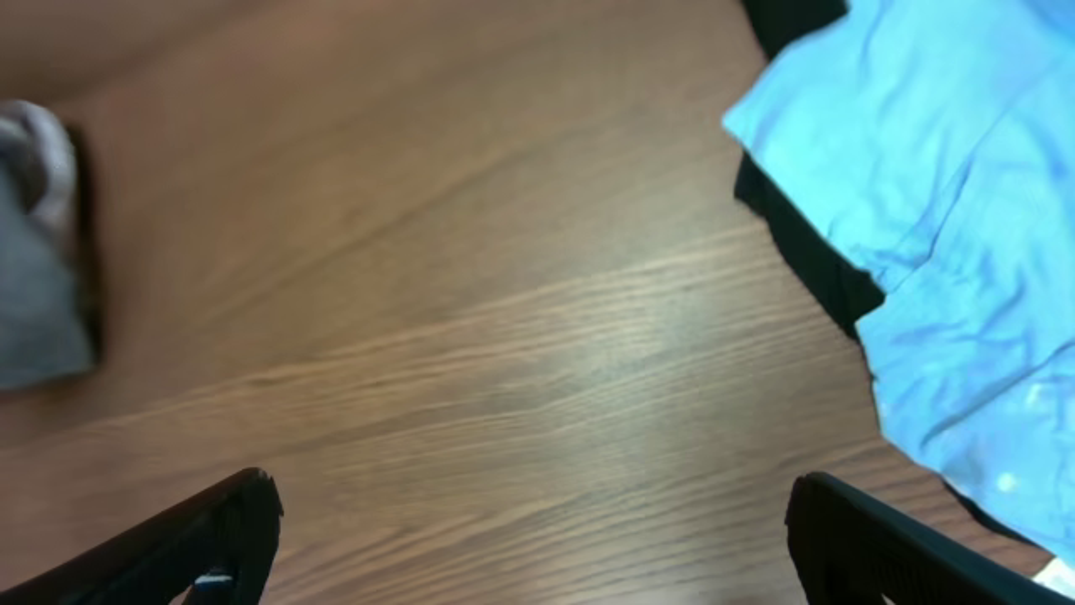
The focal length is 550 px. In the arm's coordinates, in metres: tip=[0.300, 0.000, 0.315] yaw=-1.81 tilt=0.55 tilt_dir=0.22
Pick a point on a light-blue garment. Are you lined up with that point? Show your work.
Light-blue garment: at (901, 120)
Where the gripper would land: (650, 373)
Offset right in the picture ≈ 0.163 m
Offset up in the picture ≈ 0.167 m
Picture right, in the arm's axes = (cos(yaw), sin(yaw)) = (cos(-1.81), sin(-1.81)) = (-0.237, -0.972)
Picture up, in the arm's axes = (-sin(yaw), cos(yaw)) = (0.972, -0.237)
Move = offset right · picture right + offset up · picture up = 0.163 · (-0.237, -0.972) + 0.167 · (0.972, -0.237) = (0.124, -0.198) m
Goal = tip + move = (0.300, 0.000) + (0.124, -0.198) = (0.424, -0.198) m
Distance to move = √(0.124² + (-0.198)²) = 0.234 m
Lined up (within 0.02 m)? 0.234 ≥ 0.02, so no
